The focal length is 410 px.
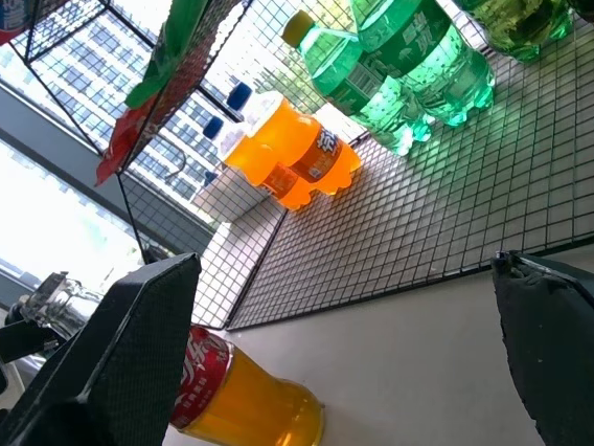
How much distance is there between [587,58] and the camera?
0.273m

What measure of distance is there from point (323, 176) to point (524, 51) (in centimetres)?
22.3

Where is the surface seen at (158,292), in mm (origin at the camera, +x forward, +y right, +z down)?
(78, -26, 13)

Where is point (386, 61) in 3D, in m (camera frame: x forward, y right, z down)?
(0.326, 0.071, -0.128)

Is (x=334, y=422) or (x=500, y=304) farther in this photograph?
(x=334, y=422)

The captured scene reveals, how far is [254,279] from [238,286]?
3.3 cm

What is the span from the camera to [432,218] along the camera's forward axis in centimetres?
30.4

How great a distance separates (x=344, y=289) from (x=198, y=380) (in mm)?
145

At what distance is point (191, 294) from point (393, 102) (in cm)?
32.1

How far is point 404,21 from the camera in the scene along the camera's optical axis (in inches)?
11.81

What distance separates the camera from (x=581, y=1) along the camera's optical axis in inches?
10.55

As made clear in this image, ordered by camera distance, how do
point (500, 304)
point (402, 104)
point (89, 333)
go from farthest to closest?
point (402, 104) > point (500, 304) > point (89, 333)

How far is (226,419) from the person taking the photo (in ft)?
0.809

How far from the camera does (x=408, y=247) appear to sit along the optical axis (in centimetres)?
30.5

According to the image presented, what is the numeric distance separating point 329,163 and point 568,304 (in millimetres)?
395

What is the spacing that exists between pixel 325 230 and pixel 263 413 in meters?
0.226

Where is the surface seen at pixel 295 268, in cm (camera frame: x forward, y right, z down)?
(44.9, -0.1, 4.9)

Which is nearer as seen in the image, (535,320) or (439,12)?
(535,320)

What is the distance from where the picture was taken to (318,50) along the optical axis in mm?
360

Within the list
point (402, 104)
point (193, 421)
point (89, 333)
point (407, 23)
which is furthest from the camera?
point (402, 104)

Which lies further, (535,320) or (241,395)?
(241,395)

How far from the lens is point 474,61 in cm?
32.6

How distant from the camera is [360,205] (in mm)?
422
